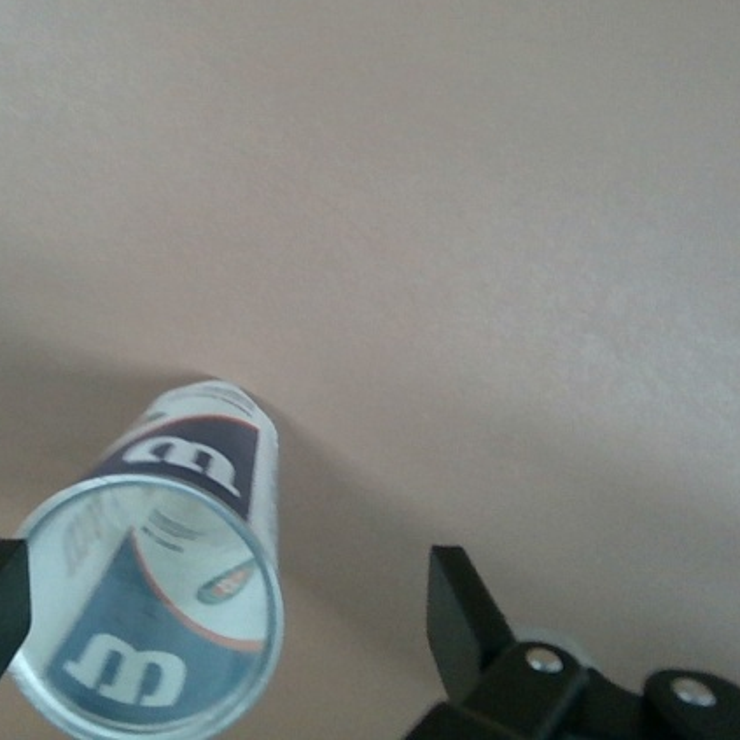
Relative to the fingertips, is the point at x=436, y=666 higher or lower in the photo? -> lower
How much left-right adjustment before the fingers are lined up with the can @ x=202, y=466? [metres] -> left: 0.012 m
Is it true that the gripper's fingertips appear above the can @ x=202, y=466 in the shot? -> no
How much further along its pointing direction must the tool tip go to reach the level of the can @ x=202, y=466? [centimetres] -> 5.3 cm
